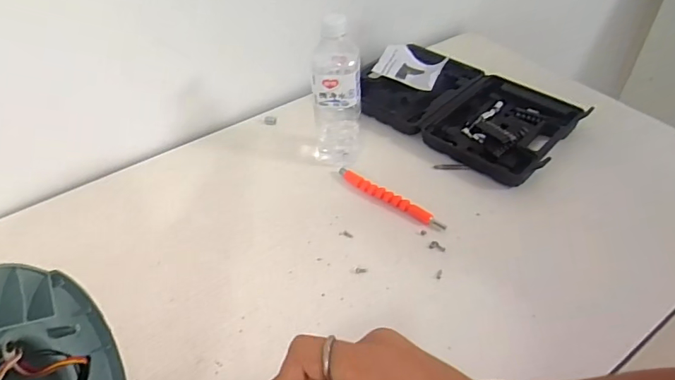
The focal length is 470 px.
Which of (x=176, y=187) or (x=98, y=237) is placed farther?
(x=176, y=187)

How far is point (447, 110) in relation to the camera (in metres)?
0.726

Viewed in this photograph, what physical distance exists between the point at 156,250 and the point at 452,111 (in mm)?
464

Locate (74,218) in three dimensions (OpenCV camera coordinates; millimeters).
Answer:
(-344, 37, 620)

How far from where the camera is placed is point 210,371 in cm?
47.3

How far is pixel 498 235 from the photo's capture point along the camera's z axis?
0.575m

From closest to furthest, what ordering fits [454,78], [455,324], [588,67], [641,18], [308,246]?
[455,324]
[308,246]
[454,78]
[641,18]
[588,67]

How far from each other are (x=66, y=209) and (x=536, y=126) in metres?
0.663

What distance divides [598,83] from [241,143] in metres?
1.096

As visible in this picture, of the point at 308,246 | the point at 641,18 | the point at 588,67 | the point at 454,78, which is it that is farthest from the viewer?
the point at 588,67

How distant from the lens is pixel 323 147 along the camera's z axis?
0.682 metres

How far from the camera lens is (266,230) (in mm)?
593

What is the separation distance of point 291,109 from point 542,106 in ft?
1.273

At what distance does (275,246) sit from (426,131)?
282 millimetres

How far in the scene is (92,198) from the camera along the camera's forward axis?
65.6 cm

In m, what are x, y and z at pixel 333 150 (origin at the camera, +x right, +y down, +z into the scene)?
(-0.006, -0.058, 0.689)

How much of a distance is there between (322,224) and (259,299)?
126 mm

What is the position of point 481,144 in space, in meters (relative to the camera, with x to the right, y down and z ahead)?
(0.204, -0.065, 0.672)

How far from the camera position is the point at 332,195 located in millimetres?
631

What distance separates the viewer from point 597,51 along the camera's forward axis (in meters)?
1.271

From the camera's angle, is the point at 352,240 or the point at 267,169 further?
the point at 267,169

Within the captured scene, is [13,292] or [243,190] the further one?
[243,190]

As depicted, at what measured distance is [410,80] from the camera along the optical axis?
30.92 inches
